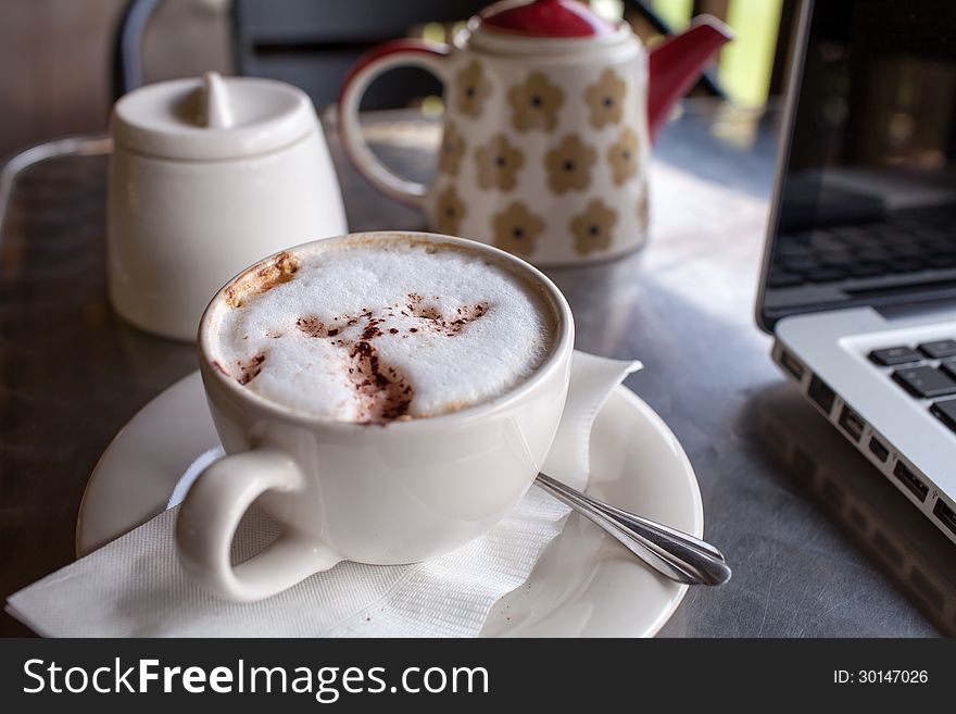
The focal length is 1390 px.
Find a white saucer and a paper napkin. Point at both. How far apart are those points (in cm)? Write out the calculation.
White saucer: pixel (554, 585), depth ≈ 36.4 cm
Paper napkin: pixel (338, 591), depth ≈ 35.8 cm
Offset in the image plane ≈ 5.6 cm
Depth offset = 36.4 − 35.8 = 0.6 cm
Distance = √(offset in the image plane² + depth offset²) = √(5.6² + 0.6²) = 5.6 cm
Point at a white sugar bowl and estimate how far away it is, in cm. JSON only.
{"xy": [210, 192], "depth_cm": 45.7}
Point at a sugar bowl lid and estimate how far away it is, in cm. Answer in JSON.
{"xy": [212, 117], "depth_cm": 45.9}
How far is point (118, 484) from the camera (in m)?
0.39
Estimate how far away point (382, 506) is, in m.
0.34
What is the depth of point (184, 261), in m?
0.47
